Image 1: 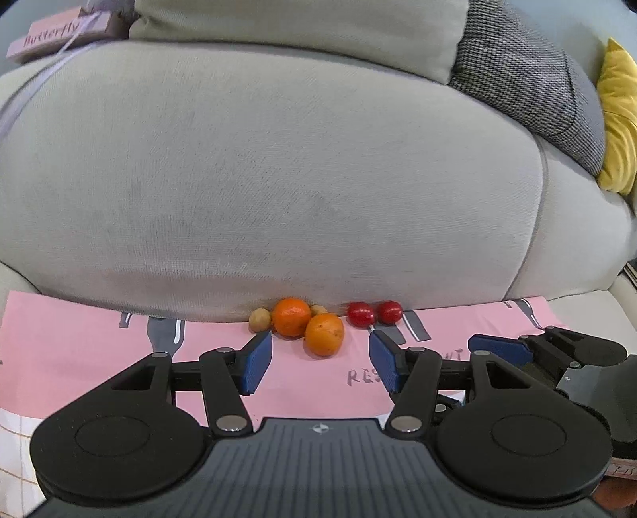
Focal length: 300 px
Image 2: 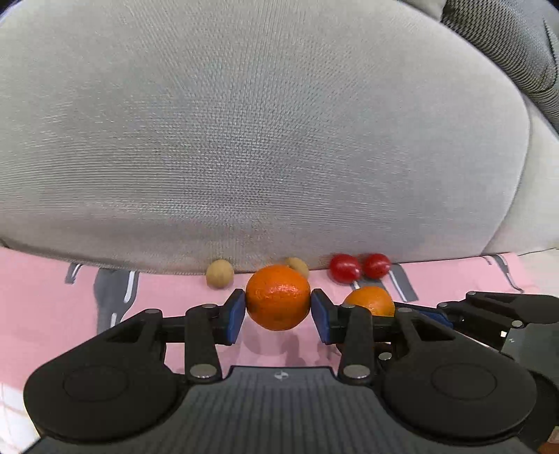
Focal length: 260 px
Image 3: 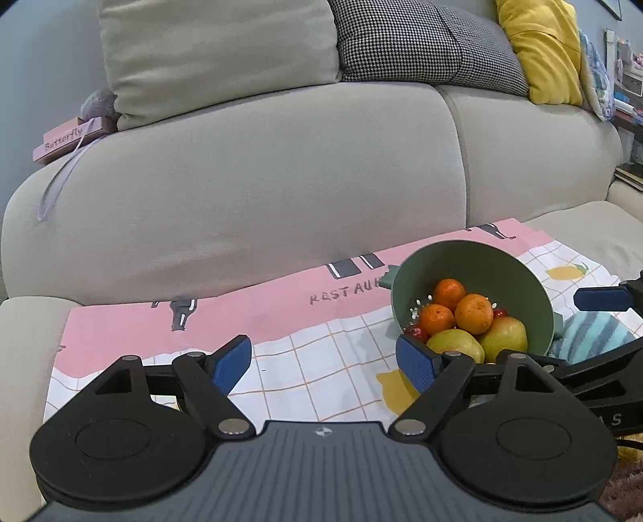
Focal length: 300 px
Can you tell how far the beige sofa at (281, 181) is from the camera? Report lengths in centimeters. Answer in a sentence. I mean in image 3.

The camera is 43.9 centimeters from the beige sofa at (281, 181).

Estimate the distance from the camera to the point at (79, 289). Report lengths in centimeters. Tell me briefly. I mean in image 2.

About 17.9 centimeters from the camera.

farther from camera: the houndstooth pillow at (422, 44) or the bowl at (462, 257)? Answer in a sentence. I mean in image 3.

The houndstooth pillow sits farther back.

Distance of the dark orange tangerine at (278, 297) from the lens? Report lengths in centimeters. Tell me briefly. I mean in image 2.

Maybe 14.1 centimeters.

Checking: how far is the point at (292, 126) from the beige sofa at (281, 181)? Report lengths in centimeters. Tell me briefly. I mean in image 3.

Close to 8.9 centimeters.

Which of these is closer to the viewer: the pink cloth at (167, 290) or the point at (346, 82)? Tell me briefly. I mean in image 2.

the point at (346, 82)

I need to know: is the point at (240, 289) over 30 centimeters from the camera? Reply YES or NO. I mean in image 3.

YES.

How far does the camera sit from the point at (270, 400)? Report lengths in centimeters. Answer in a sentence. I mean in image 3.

It's roughly 30.0 centimeters from the lens.

